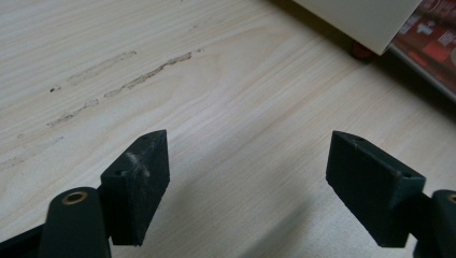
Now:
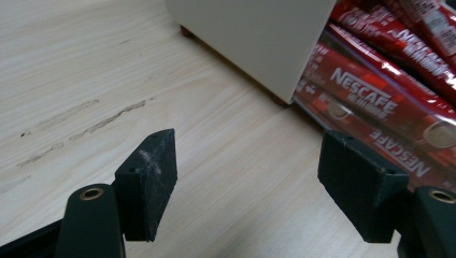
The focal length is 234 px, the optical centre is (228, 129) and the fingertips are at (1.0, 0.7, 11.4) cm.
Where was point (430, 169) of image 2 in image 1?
out of view
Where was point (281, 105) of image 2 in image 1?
[360, 60]
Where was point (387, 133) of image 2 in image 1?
out of view
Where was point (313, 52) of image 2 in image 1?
out of view
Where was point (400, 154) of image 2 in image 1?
out of view
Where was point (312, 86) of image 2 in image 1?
[429, 23]
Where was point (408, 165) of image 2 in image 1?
out of view
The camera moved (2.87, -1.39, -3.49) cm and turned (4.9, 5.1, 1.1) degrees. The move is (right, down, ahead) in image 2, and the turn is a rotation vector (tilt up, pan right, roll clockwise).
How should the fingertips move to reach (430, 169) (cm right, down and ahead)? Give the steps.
Same point in image 1: out of view, so can't triangulate
Depth ~ 13.1 cm
Right of the camera ~ 11.5 cm
Down from the camera ~ 2.3 cm
Offset = (right, down, depth) - fingertips = (11.5, 2.3, 13.1) - (1.0, 0.7, 11.4) = (10.5, 1.6, 1.7) cm
Would closing now pinch that exact spot? no
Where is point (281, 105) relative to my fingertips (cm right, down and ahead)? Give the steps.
Same point in image 1: (360, 60)
Lens distortion: small
Corrected for the turn = (360, 60) rotated by (-4.9, -5.1, -1.1) degrees = (330, 82)
Shift in x = 330 - 281 = 49 px
Pixels from centre = 330 - 228 = 102 px
Depth = (focal length * move right - pixels from centre * move ahead) / shift = (234 * 2.87 - 102 * (-3.49)) / 49 = (671.58 - (-355.98)) / 49 = 1027.56 / 49 = 21.0 cm
Right of the camera = (x - centre x) * depth / focal length = (281 - 228) * 21.0 / 234 = 4.8 cm
Down from the camera = (y - centre y) * depth / focal length = (105 - 129) * 21.0 / 234 = -2.2 cm
Offset = (right, down, depth) - fingertips = (4.8, -2.2, 21.0) - (1.0, 0.7, 11.4) = (3.8, -2.9, 9.6) cm
Would closing now pinch that exact spot? no
